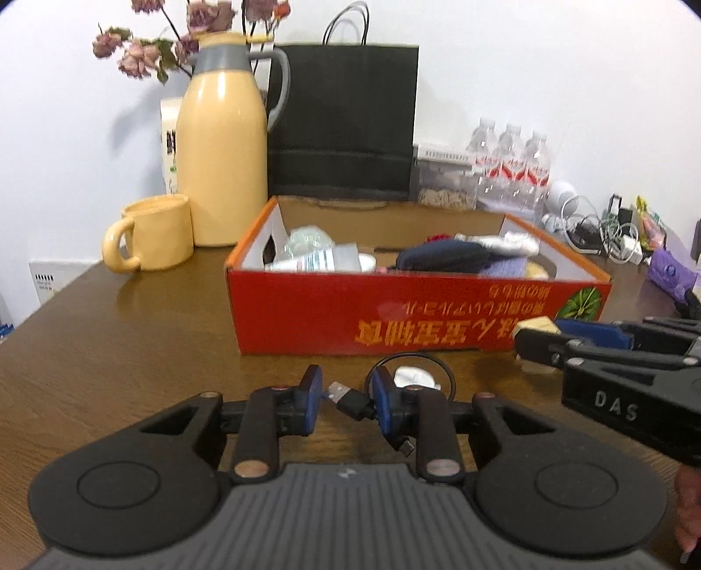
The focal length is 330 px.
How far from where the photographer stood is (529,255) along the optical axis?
267 millimetres

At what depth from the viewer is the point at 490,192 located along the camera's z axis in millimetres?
593

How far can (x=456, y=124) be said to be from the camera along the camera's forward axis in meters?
0.582

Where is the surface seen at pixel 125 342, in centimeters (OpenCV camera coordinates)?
(-19.2, 4.3, 23.2)

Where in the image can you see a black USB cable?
(351, 397)

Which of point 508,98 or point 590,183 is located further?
point 590,183

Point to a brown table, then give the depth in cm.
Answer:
(110, 351), 22.0 cm

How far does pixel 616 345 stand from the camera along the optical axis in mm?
137

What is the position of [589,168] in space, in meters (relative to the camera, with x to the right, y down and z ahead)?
(0.584, -0.302, 0.592)

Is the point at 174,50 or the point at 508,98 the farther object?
the point at 508,98

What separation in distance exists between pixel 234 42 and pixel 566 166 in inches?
28.22

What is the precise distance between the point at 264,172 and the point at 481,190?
41.6cm

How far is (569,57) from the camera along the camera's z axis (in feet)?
1.545

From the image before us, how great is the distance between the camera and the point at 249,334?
22.5 cm

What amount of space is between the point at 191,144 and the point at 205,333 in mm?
273

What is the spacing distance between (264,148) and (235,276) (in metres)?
0.310

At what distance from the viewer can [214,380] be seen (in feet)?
0.684

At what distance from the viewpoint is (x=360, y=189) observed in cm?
54.1

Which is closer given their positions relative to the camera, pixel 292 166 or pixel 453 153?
pixel 453 153
